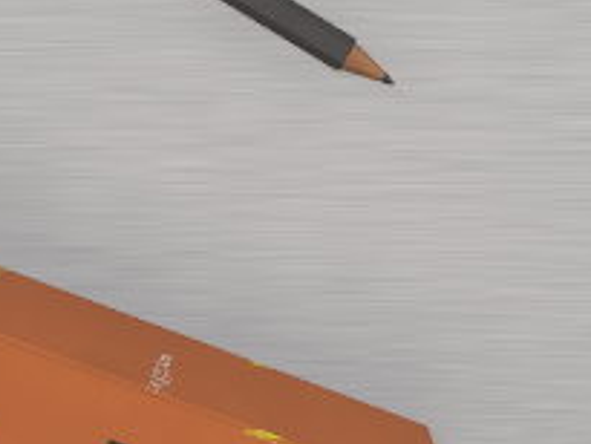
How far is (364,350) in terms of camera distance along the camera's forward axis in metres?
0.196

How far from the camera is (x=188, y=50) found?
0.179 meters

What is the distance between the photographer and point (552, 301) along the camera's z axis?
19.4 cm

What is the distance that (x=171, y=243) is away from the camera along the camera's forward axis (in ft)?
0.620

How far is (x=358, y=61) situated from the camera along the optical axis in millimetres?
173

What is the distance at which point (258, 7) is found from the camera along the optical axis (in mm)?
170

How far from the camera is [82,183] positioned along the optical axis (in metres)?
0.185
